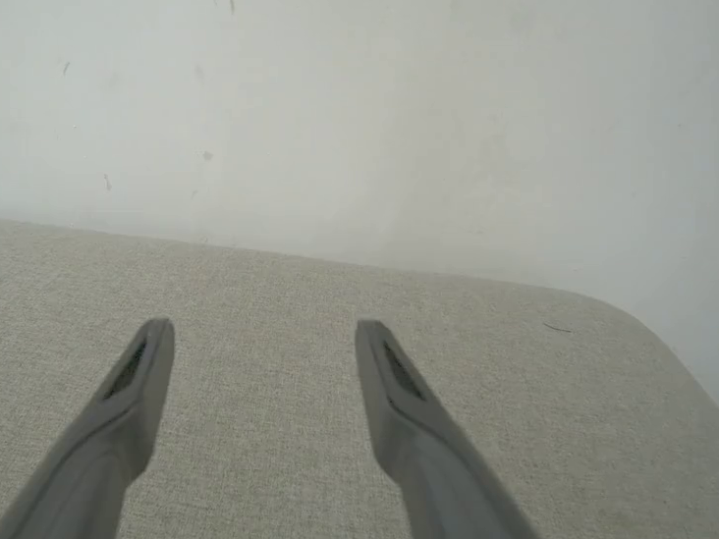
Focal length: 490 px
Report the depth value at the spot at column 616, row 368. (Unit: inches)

I'd estimate 15.5 inches.

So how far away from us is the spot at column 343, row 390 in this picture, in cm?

The camera is 29.9 centimetres from the spot at column 343, row 390.

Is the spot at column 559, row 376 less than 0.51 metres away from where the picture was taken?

Yep

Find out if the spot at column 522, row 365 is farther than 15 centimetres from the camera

Yep

